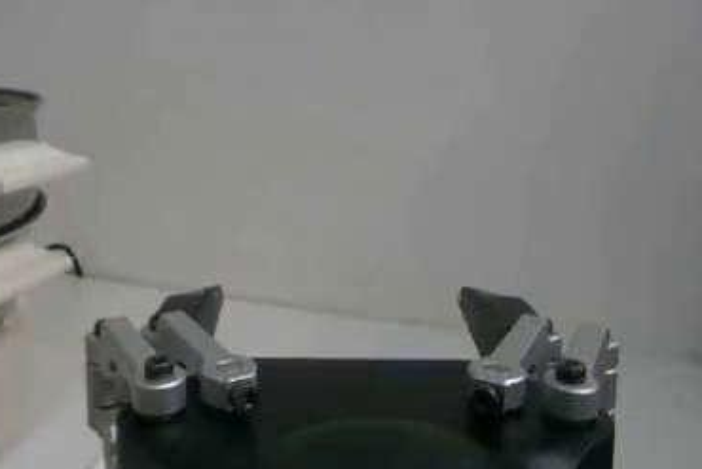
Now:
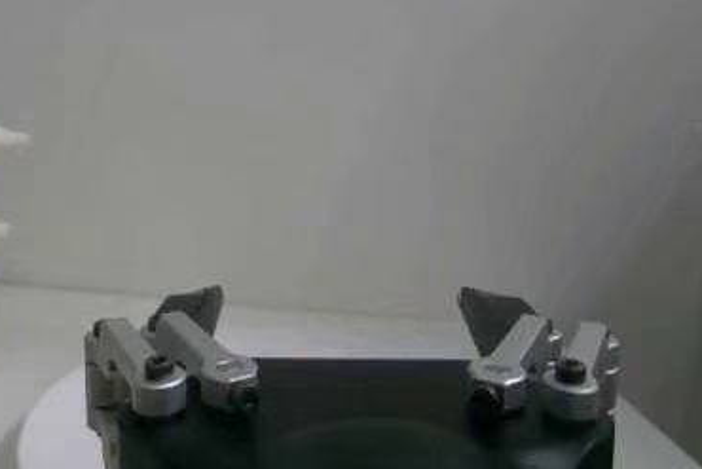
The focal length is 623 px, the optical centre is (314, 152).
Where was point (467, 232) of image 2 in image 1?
[604, 238]
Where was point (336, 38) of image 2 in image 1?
[448, 13]
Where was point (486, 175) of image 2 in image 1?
[630, 172]
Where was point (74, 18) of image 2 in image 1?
[161, 1]
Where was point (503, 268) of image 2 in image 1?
[649, 281]
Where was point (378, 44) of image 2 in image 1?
[498, 18]
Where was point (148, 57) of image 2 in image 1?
[238, 42]
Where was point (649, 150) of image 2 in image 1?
out of view
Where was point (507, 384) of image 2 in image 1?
on the gripper
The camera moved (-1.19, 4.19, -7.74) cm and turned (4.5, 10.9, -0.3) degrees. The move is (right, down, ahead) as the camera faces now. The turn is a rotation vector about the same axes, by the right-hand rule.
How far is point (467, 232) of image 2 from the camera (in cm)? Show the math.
Same point in image 1: (604, 238)
Lens distortion: small
Without the rotation = (604, 238) rotated by (-4.5, -10.9, 0.3) degrees = (472, 282)
Shift in y = 282 - 232 = 50 px
Pixels from centre = 282 - 152 = 130 px
Depth = (focal length * move down - pixels from centre * move ahead) / shift = (623 * 4.19 - 130 * (-7.74)) / 50 = (2610.37 - (-1006.2)) / 50 = 3616.57 / 50 = 72.3 cm
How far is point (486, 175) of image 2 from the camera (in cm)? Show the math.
Same point in image 1: (630, 172)
Lens distortion: small
Without the rotation = (630, 172) rotated by (-4.5, -10.9, 0.3) degrees = (494, 219)
Shift in y = 219 - 175 = 44 px
Pixels from centre = 219 - 152 = 67 px
Depth = (focal length * move down - pixels from centre * move ahead) / shift = (623 * 4.19 - 67 * (-7.74)) / 44 = (2610.37 - (-518.58)) / 44 = 3128.95 / 44 = 71.1 cm
